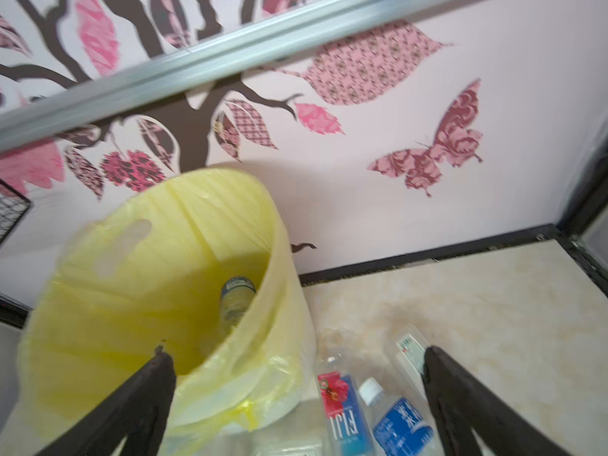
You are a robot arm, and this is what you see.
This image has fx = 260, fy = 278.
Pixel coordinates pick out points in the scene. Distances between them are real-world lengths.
Pixel <72, 92> lies at a distance from pixel <255, 366> of about 325 mm.
Pixel <72, 92> is at a depth of 262 mm.
The distance between the lens and pixel <332, 312> is 494 mm.
Pixel <344, 371> is at a depth of 389 mm.
As the crow flies, pixel <332, 312> to pixel <62, 356> is 380 mm.
